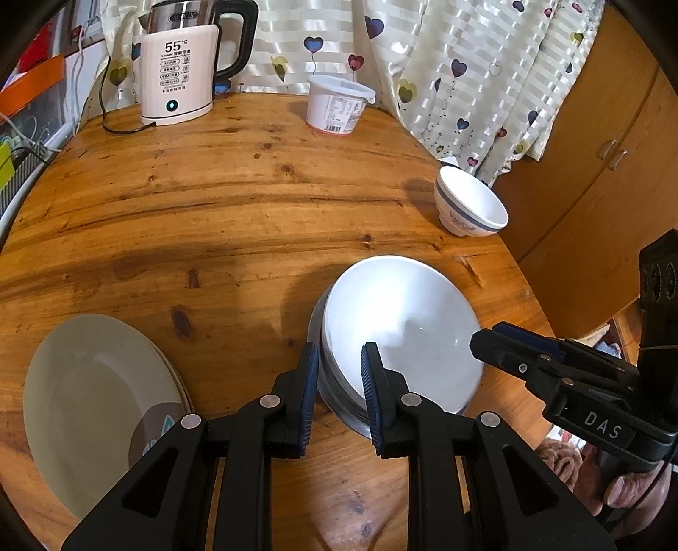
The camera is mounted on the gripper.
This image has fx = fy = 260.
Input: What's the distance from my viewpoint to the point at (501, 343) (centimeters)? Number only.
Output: 11.9
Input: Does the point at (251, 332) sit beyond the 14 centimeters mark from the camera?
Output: yes
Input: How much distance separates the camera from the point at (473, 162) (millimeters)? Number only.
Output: 827
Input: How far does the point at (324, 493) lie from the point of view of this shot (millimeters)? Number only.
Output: 133
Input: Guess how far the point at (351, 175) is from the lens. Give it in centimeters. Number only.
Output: 33.2
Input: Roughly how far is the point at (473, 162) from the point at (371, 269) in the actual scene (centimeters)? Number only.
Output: 95.4
